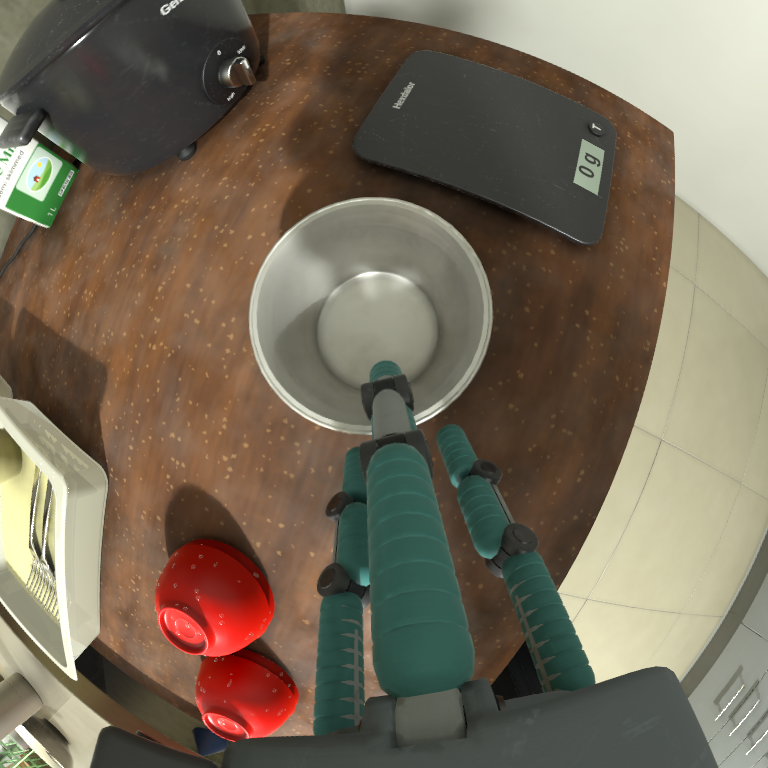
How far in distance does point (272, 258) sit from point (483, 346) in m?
0.126

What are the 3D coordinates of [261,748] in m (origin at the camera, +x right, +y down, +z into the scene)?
(-0.017, 0.052, 0.029)

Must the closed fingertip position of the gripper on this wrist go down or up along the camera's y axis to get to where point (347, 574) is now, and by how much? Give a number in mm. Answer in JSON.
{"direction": "down", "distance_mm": 43}

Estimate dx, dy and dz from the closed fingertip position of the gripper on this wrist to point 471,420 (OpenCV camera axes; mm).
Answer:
(55, 0, 79)

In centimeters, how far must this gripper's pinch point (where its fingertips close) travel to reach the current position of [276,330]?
9.7

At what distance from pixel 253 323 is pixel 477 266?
0.126 meters

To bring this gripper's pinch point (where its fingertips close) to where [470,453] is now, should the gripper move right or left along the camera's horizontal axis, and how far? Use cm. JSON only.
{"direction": "right", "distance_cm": 3.3}

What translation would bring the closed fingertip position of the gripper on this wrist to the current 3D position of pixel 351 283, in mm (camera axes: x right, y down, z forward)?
(-33, -102, 83)

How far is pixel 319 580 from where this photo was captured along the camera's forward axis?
12.1 cm

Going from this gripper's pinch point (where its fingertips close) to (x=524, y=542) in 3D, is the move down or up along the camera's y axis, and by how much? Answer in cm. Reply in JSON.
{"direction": "down", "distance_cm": 3.0}

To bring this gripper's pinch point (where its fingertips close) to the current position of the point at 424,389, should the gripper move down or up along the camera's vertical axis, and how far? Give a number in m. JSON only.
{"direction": "up", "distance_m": 0.023}

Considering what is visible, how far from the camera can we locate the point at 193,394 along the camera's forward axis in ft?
0.867

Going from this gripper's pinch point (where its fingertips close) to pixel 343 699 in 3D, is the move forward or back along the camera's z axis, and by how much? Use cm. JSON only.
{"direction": "back", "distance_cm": 9.9}

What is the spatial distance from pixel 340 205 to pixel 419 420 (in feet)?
0.421

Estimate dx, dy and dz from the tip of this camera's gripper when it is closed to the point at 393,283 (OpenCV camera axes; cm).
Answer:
(-0.1, -10.1, 8.2)

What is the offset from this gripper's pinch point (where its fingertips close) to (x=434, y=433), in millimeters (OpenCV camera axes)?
(28, 9, 80)

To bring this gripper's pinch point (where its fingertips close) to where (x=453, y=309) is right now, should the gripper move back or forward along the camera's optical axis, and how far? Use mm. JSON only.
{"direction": "forward", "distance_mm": 45}

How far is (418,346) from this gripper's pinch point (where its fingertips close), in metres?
0.098

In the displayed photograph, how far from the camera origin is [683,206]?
36.60 inches

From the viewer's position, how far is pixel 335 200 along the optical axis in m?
0.261
